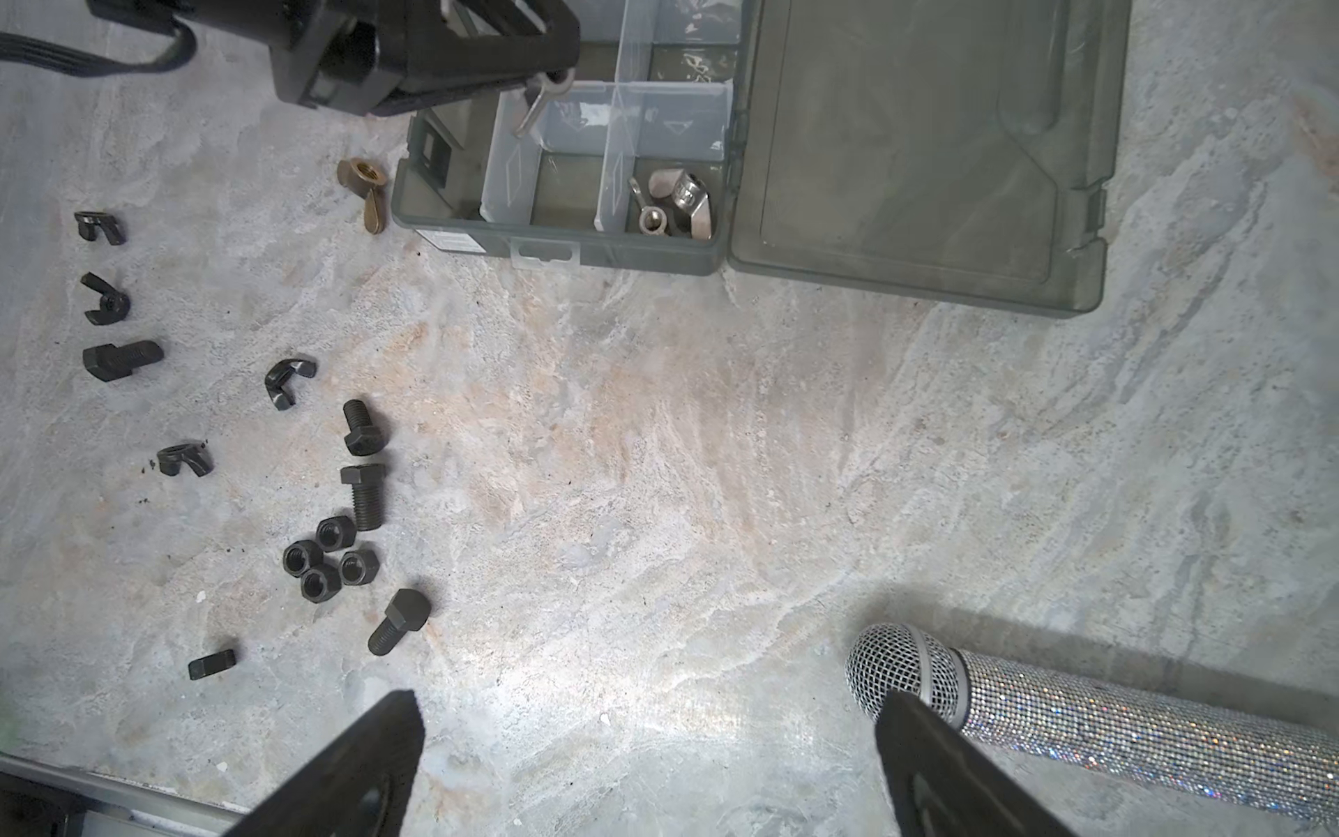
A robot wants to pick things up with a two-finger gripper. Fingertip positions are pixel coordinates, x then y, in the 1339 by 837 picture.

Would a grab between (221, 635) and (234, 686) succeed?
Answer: Yes

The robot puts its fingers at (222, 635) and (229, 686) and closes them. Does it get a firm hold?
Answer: Yes

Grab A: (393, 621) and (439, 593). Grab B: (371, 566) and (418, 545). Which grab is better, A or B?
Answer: A

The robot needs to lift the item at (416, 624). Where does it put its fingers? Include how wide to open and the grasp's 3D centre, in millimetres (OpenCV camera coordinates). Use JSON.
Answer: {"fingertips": [[411, 669], [419, 550]], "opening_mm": 72, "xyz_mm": [-152, 98, 309]}

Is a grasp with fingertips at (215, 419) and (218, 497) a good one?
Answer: No

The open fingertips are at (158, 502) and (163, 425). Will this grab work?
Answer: No

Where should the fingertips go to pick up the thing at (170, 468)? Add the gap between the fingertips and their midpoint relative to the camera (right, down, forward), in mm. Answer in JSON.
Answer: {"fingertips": [[186, 489], [186, 433]], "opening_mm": 39, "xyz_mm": [-343, 8, 349]}

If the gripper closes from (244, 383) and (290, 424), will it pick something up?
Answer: No

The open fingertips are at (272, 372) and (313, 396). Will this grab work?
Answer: Yes

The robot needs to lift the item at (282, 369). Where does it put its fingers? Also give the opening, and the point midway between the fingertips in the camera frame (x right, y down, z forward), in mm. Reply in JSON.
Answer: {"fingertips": [[268, 359], [319, 408]], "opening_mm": 57, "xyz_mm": [-255, -44, 338]}

